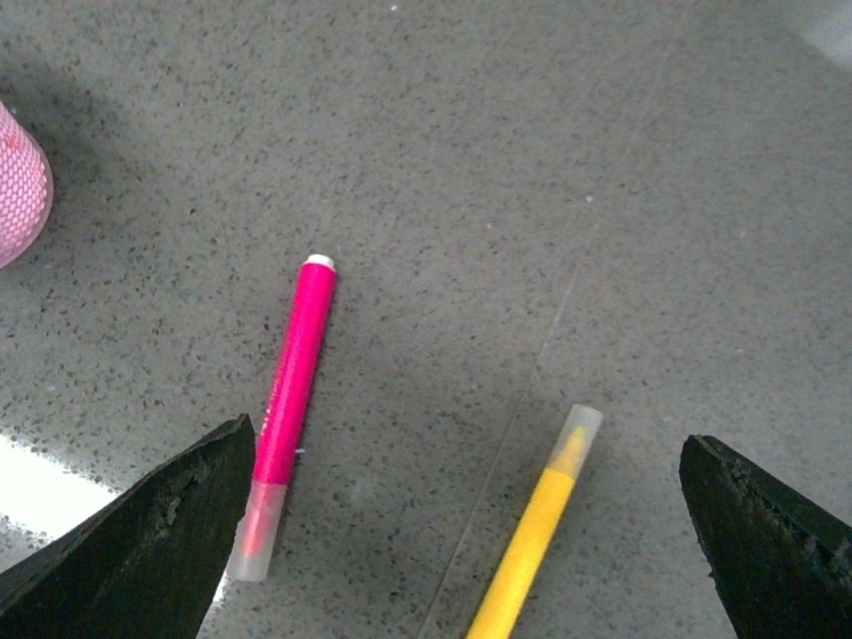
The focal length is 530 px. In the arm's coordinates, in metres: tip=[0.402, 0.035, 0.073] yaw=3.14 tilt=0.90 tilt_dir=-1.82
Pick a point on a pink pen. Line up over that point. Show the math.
Pink pen: at (314, 286)
Spot straight below the gripper: (349, 478)
Gap right in the image ≈ -0.021 m
Gap up in the image ≈ 0.074 m
Image right, in the arm's axes = (cos(yaw), sin(yaw)) = (cos(3.14), sin(3.14)) = (-1.000, 0.002)
Image up, in the arm's axes = (-sin(yaw), cos(yaw)) = (-0.002, -1.000)
Move = gap right × image right + gap up × image up = -0.021 × (-1.000, 0.002) + 0.074 × (-0.002, -1.000) = (0.021, -0.074) m
New position = tip + move = (0.402, 0.035) + (0.021, -0.074) = (0.423, -0.039) m
Length of the move = √(0.021² + (-0.074)²) = 0.077 m
Lined up to begin with (within 0.02 m)? 0.077 ≥ 0.02, so no
